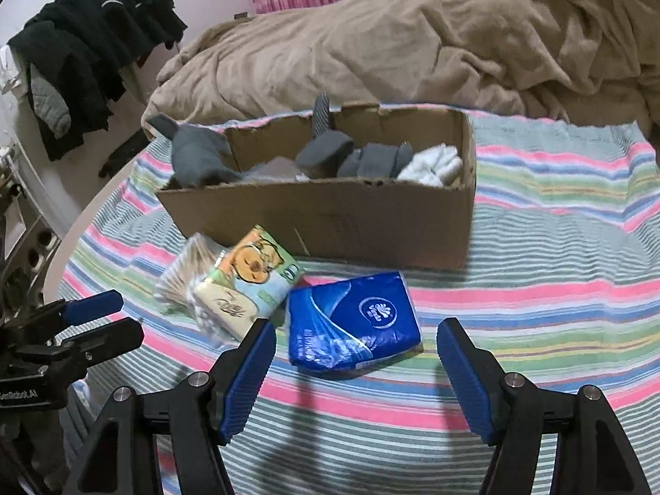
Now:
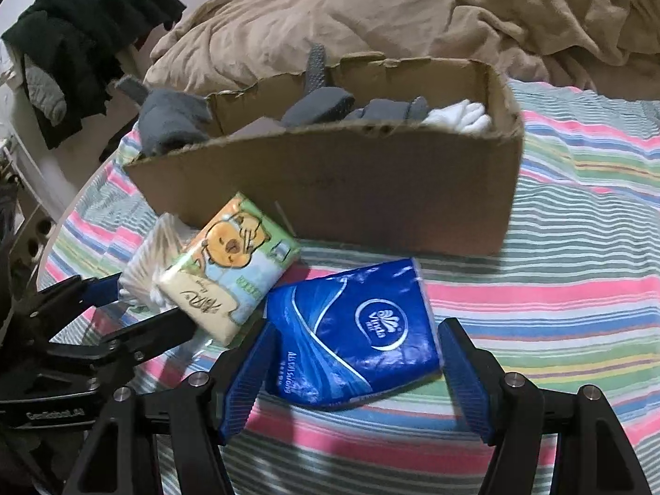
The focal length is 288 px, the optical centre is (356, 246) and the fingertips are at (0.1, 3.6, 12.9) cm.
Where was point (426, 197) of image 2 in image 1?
[408, 227]
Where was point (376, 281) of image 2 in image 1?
[372, 285]
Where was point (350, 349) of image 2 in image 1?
[356, 328]
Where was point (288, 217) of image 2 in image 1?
[303, 240]
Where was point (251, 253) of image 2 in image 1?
[269, 272]
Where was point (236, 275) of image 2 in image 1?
[258, 288]
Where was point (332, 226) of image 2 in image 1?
[337, 247]
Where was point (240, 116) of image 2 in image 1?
[254, 151]
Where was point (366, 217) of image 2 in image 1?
[365, 240]
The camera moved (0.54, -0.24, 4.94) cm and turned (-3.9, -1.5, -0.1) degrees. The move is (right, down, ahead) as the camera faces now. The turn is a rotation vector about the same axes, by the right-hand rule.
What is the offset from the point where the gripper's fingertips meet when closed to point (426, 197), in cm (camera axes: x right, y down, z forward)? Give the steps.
Same point in image 1: (408, 227)
Lens distortion: too large to triangulate
Depth by eye ≈ 11.2 cm
Right of the camera = (x − centre x) × depth ÷ focal length = (426 − 356) × 11.2 ÷ 288 = 2.7 cm
Down from the camera = (y − centre y) × depth ÷ focal length = (197 − 246) × 11.2 ÷ 288 = -1.9 cm
Offset = (right, down, depth) − fingertips = (2.7, -1.9, 11.2) − (0.1, 3.6, 12.9) = (2.6, -5.5, -1.7) cm
Would the fingertips close on that exact spot? no
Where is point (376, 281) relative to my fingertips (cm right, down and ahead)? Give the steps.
Same point in image 1: (372, 285)
Lens distortion: too large to triangulate
Depth by eye ≈ 12.7 cm
Right of the camera = (x − centre x) × depth ÷ focal length = (376 − 356) × 12.7 ÷ 288 = 0.9 cm
Down from the camera = (y − centre y) × depth ÷ focal length = (281 − 246) × 12.7 ÷ 288 = 1.5 cm
Offset = (right, down, depth) − fingertips = (0.9, 1.5, 12.7) − (0.1, 3.6, 12.9) = (0.8, -2.1, -0.2) cm
Would the fingertips close on that exact spot? no
